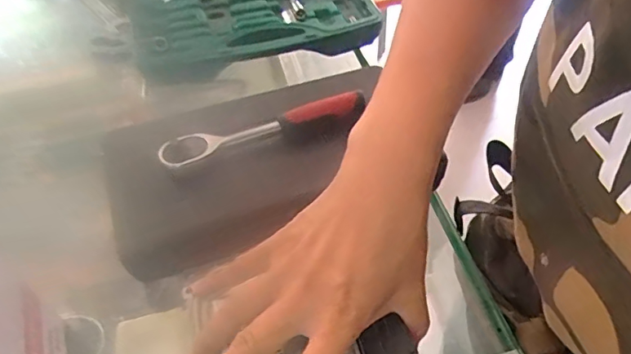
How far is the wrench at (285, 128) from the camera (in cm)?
35.7
